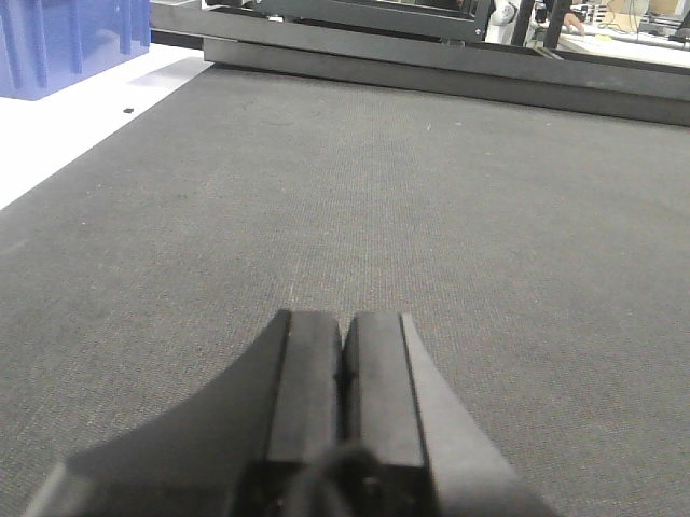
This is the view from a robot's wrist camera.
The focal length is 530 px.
1. I need to know which is nearer the camera, pixel 417,154 or pixel 360,388. Reply in plain English.
That's pixel 360,388.
2. Report the depth value at the blue plastic bin. [centimeters] Reply in plain English.
About 75 cm from the camera.
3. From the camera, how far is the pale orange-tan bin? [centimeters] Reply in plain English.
The camera can't see the pale orange-tan bin from here.
